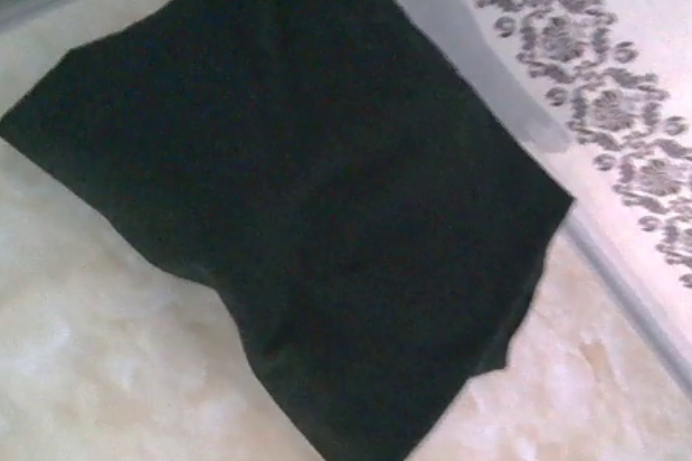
How much is the width of the black cloth, in m?
Answer: Somewhere near 0.244 metres.
Quick one: depth of the black cloth, in m?
Answer: 0.277 metres from the camera.
